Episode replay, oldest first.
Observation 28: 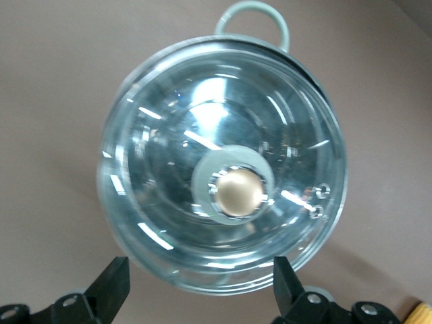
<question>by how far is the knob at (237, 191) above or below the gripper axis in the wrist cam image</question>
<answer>up: 4.1 cm</answer>
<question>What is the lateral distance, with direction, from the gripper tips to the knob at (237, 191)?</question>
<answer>right: 2.4 cm</answer>
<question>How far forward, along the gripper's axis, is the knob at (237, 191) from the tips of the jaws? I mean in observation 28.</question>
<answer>3.0 cm</answer>
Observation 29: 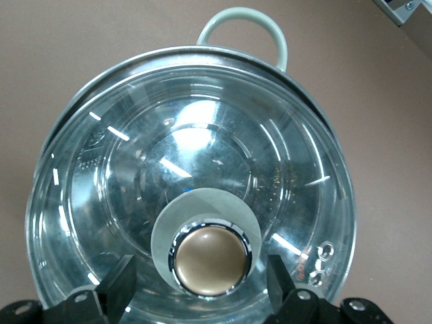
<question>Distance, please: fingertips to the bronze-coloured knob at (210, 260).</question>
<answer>3.4 cm</answer>
